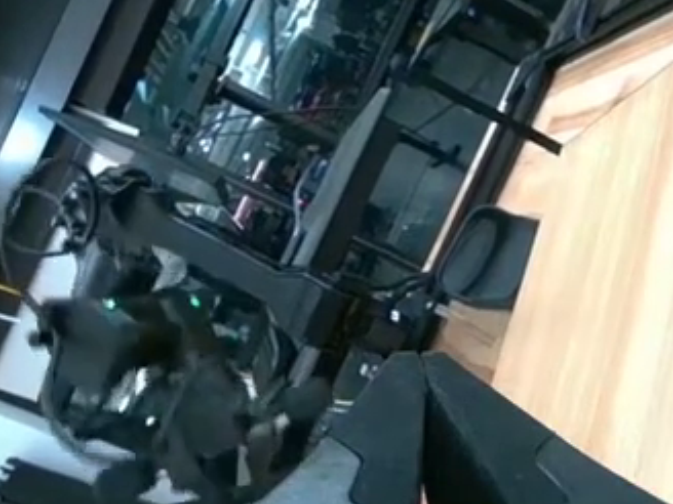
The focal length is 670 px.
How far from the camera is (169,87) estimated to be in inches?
149.57

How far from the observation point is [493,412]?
80mm

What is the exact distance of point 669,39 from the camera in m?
0.515

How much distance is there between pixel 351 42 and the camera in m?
3.914

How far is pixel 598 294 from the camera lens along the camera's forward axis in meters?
0.362

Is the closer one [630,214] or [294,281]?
[630,214]

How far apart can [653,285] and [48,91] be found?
380.6cm

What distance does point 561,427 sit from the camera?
0.338 metres

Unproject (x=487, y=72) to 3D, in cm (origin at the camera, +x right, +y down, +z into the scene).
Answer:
(88.4, -104.8, 386.8)

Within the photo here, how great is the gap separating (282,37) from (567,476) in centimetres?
401.1

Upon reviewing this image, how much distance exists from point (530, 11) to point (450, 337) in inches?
140.27

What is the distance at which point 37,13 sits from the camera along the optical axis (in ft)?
11.923

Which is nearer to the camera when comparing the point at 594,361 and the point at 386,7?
the point at 594,361

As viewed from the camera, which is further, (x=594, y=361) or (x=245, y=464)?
(x=245, y=464)

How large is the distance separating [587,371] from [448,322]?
0.393 metres

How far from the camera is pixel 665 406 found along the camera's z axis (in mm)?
268

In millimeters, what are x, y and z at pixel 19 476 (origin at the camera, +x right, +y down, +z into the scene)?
(-1698, 1207, 3592)
